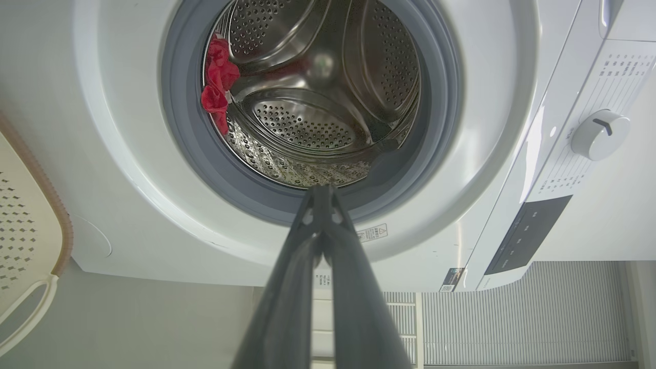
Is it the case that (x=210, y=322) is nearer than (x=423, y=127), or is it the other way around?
(x=423, y=127)

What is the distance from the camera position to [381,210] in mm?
371

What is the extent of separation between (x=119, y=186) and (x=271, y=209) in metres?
0.212

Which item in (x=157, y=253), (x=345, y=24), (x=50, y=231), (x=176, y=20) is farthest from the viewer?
(x=345, y=24)

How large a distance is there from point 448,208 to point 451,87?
0.546 ft

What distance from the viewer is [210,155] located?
357 mm

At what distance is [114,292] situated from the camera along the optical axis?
1.892ft

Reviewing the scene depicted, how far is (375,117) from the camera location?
696 millimetres

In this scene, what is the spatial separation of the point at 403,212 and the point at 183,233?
33.5 centimetres

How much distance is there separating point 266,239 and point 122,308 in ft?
1.610

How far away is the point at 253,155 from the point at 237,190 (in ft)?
0.993

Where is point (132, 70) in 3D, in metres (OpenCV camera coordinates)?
(-0.222, -0.123, 0.283)

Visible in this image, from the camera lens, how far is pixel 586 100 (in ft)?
0.870

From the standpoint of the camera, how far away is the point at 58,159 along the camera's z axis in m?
0.327

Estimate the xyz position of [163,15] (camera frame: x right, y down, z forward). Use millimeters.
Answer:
(-168, -168, 253)

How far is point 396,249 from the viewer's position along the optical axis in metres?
0.395

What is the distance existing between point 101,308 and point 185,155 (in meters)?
0.493

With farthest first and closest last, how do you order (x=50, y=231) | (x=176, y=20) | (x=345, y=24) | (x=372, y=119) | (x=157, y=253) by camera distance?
(x=372, y=119), (x=345, y=24), (x=157, y=253), (x=50, y=231), (x=176, y=20)

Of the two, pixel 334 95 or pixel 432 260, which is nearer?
pixel 432 260

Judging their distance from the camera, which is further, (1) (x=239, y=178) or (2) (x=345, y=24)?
(2) (x=345, y=24)

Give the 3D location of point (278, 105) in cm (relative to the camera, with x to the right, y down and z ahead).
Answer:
(-13.3, -19.8, 69.2)

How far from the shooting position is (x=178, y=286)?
80.8 cm

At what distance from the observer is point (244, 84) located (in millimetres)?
665
